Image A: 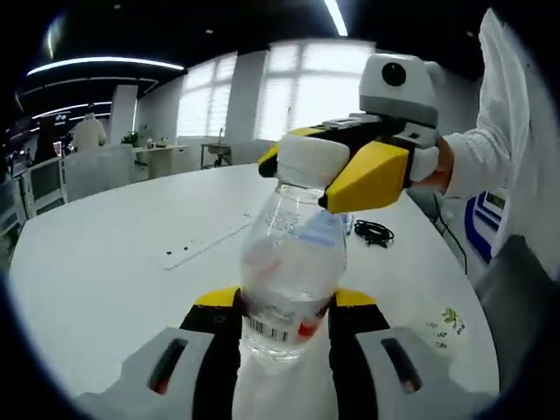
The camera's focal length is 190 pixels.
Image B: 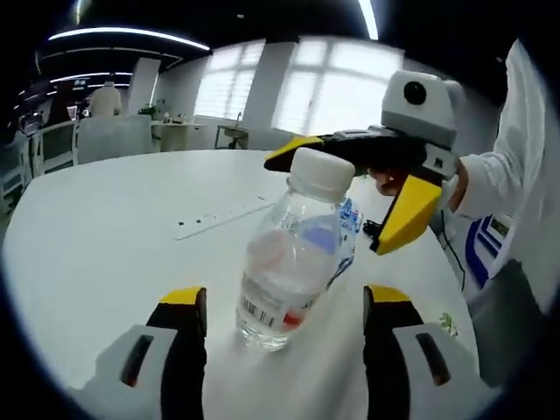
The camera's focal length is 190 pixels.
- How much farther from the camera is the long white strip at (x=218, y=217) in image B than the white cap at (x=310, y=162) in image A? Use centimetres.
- 27.0 centimetres
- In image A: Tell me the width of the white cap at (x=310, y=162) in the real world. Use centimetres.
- 2.9 centimetres
